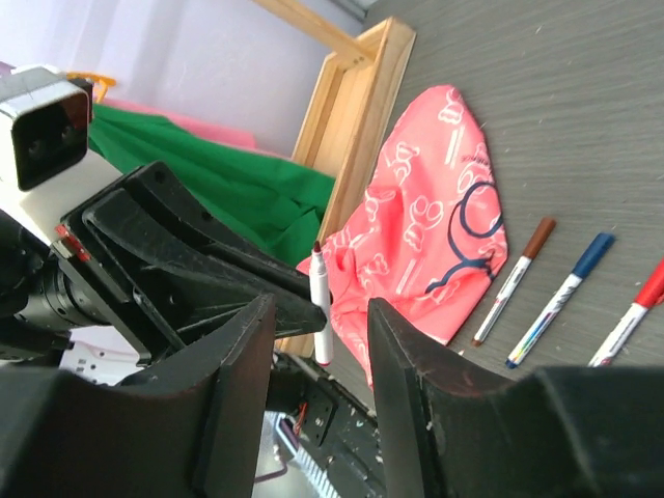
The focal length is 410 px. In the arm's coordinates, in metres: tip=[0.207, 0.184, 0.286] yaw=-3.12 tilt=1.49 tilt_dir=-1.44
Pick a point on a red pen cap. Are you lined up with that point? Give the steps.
Red pen cap: pixel (651, 295)
Going straight down, the gripper lands at: (646, 400)
Error right in the picture ≈ 0.032 m
Error up in the picture ≈ 0.066 m
Picture right, in the arm's axes = (cos(yaw), sin(yaw)) = (cos(-3.12), sin(-3.12)) = (-1.000, -0.022)
Picture up, in the arm's axes = (-sin(yaw), cos(yaw)) = (0.022, -1.000)
Move = error right * picture right + error up * picture up = 0.032 * (-1.000, -0.022) + 0.066 * (0.022, -1.000) = (-0.031, -0.067) m
Target = tip + move = (0.207, 0.184) + (-0.031, -0.067) = (0.176, 0.117) m
Distance to move = sqrt((-0.031)^2 + (-0.067)^2) = 0.074 m
Lined up (within 0.02 m)? 0.074 >= 0.02, so no
